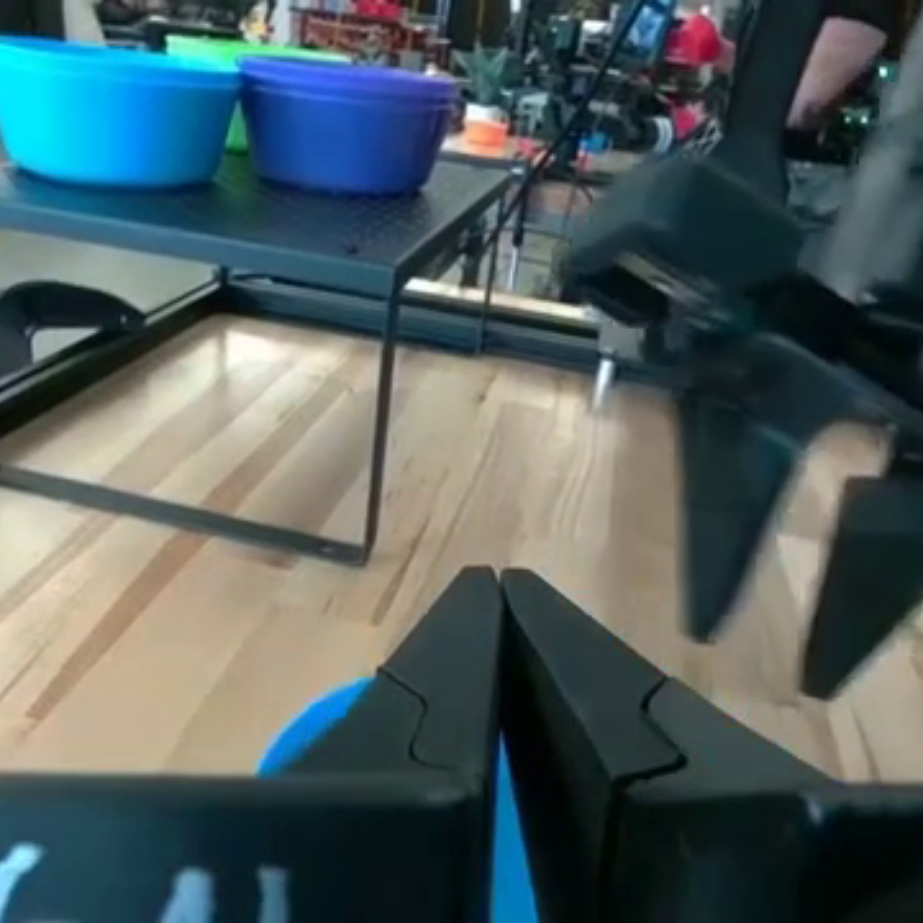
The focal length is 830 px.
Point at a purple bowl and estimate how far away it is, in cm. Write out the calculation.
Pixel: (352, 144)
Edge pixels: (249, 134), (438, 150)
Apparent size = sqrt((438 - 249)**2 + (150 - 134)**2) = 190 px
Actual size ~ 9.8 cm
Distance = focal length * actual size / apparent size = 830 * 9.8 / 190 = 42.8 cm
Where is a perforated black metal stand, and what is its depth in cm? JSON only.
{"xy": [339, 244], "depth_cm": 33.5}
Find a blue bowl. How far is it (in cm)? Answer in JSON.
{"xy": [111, 114], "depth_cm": 35.9}
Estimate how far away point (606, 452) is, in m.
0.513
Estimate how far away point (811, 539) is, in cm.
44.4
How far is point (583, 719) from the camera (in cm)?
6.8
